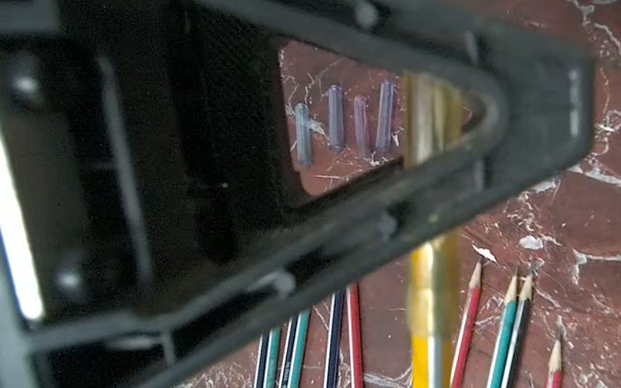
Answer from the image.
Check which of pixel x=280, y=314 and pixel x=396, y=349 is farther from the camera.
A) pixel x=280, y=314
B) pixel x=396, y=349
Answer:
B
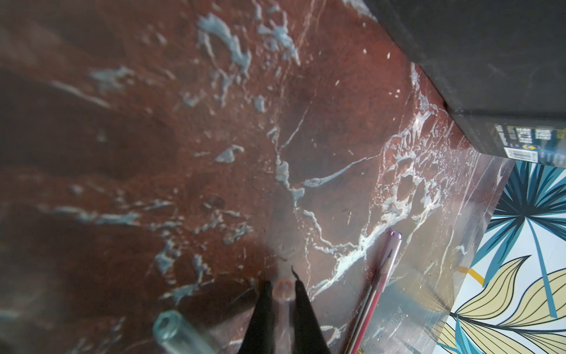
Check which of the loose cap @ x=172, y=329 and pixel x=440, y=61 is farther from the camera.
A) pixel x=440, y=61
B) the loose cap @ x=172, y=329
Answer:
A
